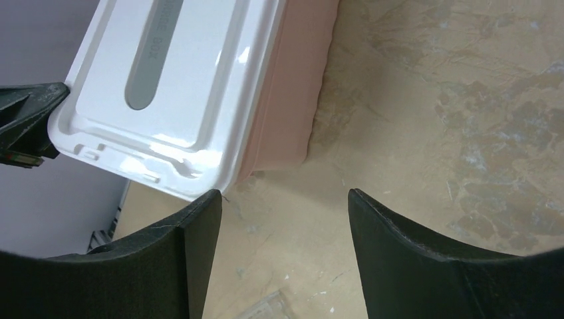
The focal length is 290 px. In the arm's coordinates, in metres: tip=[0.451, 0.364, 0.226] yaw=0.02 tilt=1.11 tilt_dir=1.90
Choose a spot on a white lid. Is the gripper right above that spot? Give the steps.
White lid: pixel (171, 144)
Spot straight below the gripper: (384, 197)
Offset right in the image ≈ -0.121 m
Offset up in the image ≈ 0.042 m
Image right, in the arm's axes = (cos(yaw), sin(yaw)) = (cos(0.02), sin(0.02)) = (1.000, 0.020)
Image up, in the arm's axes = (-sin(yaw), cos(yaw)) = (-0.020, 1.000)
Move = offset right × image right + offset up × image up = -0.121 × (1.000, 0.020) + 0.042 × (-0.020, 1.000) = (-0.122, 0.040) m
Goal = tip + move = (0.451, 0.364) + (-0.122, 0.040) = (0.329, 0.404) m
Distance to move = √((-0.122)² + 0.040²) = 0.128 m
Lined up (within 0.02 m)? 0.128 ≥ 0.02, so no
